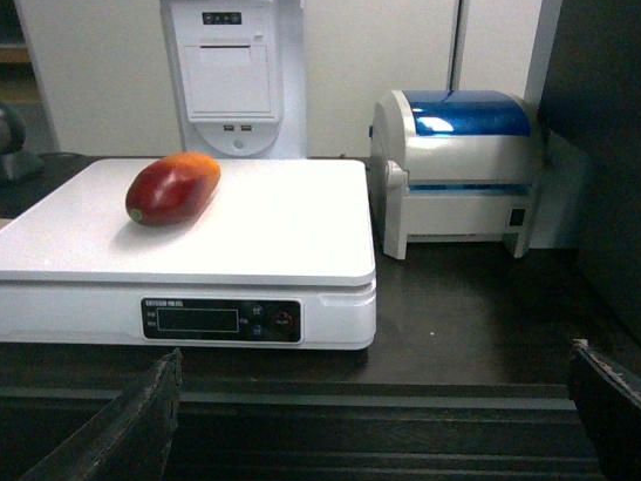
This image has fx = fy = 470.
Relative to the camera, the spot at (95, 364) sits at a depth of 403 mm.
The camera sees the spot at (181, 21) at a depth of 586 mm.
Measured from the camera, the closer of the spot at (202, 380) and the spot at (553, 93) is the spot at (202, 380).
